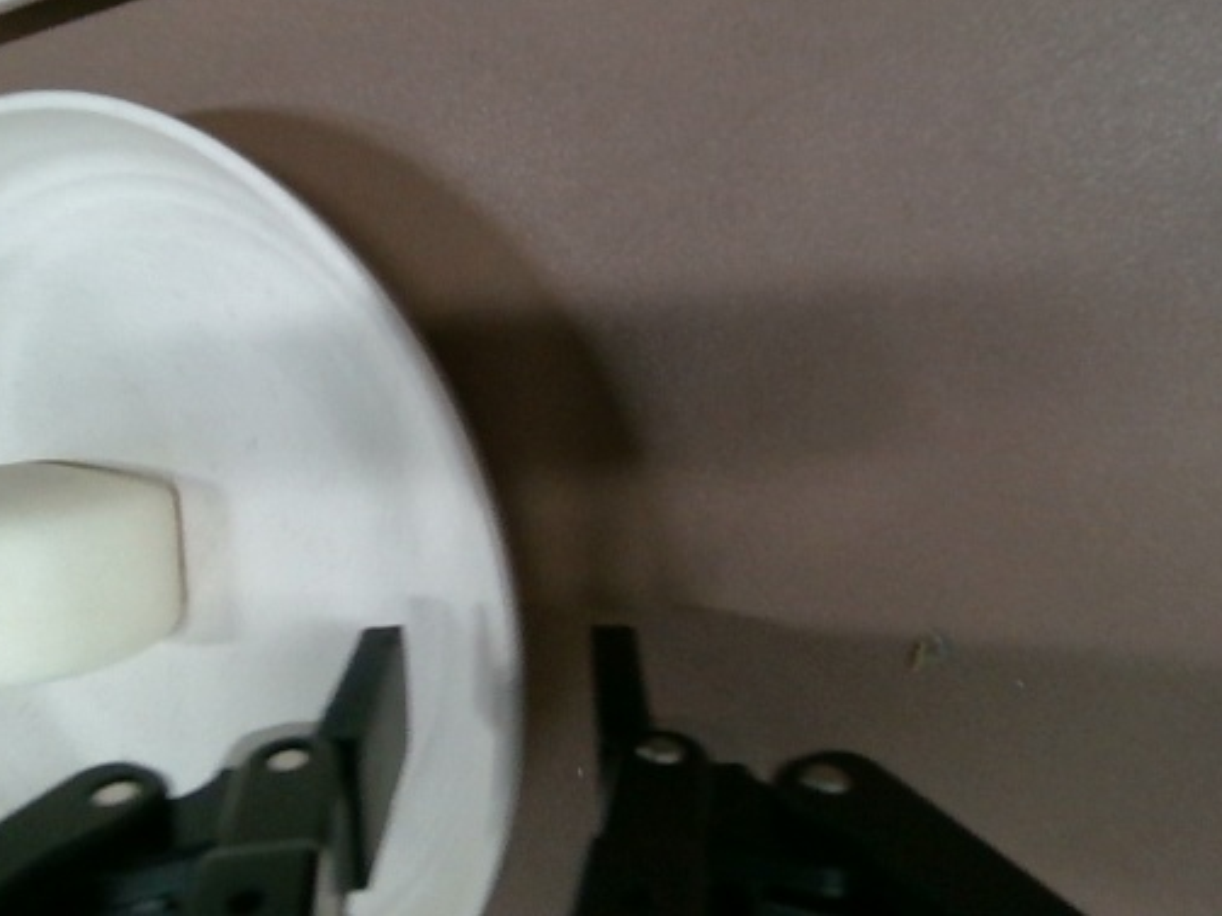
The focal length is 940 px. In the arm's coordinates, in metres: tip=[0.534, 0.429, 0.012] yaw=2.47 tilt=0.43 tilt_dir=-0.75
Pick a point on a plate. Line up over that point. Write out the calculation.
Plate: pixel (61, 278)
Going straight down, the gripper lands at: (505, 669)
Offset right in the image ≈ -0.100 m
Offset up in the image ≈ 0.070 m
Image right, in the arm's axes = (cos(yaw), sin(yaw)) = (cos(2.47), sin(2.47)) = (-0.783, 0.622)
Image up, in the arm's axes = (-sin(yaw), cos(yaw)) = (-0.622, -0.783)
Move = offset right × image right + offset up × image up = -0.100 × (-0.783, 0.622) + 0.070 × (-0.622, -0.783) = (0.035, -0.117) m
Goal = tip + move = (0.534, 0.429) + (0.035, -0.117) = (0.569, 0.312) m
Distance to move = √(0.035² + (-0.117)²) = 0.122 m
Lined up to begin with (within 0.02 m)? 0.122 ≥ 0.02, so no
